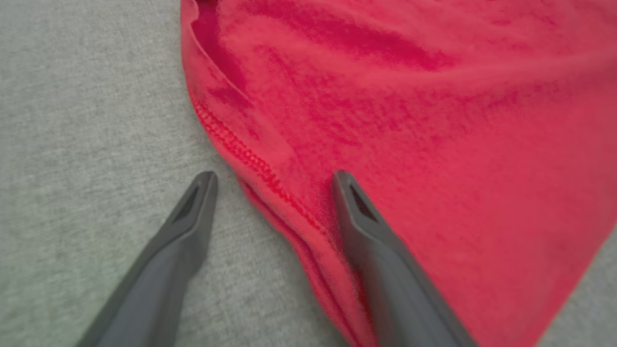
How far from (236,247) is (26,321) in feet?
0.186

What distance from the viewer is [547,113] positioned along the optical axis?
0.456ft

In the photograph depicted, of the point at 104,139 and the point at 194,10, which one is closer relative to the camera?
the point at 104,139

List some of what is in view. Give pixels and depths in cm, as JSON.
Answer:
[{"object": "hem", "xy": [236, 143], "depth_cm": 10.2}]

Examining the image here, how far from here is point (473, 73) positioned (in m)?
0.136

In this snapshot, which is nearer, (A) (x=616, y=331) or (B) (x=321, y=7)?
(A) (x=616, y=331)

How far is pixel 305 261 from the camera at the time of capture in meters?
0.089

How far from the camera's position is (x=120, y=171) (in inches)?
3.80

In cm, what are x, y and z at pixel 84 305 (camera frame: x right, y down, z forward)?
(-5.9, 3.5, 7.6)

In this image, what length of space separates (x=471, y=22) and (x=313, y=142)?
12.2cm

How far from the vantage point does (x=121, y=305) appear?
0.058 m

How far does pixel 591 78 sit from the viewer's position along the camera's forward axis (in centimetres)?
15.4

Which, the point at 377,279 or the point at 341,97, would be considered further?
the point at 341,97

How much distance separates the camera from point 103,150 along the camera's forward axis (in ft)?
0.328

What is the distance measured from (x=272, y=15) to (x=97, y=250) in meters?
0.110

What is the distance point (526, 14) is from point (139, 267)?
229 millimetres

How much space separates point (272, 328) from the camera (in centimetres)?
8.3

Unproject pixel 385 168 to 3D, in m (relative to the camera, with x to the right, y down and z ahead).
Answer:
(0.028, -0.002, 0.113)
